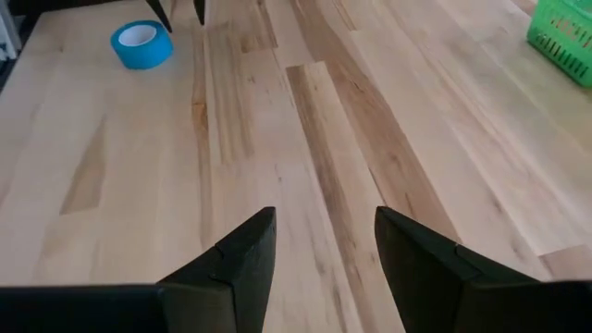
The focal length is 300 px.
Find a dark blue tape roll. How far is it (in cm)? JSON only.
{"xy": [141, 41], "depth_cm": 35.5}
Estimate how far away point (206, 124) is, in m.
0.29
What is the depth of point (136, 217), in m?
0.24
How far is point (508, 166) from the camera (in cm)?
24.8
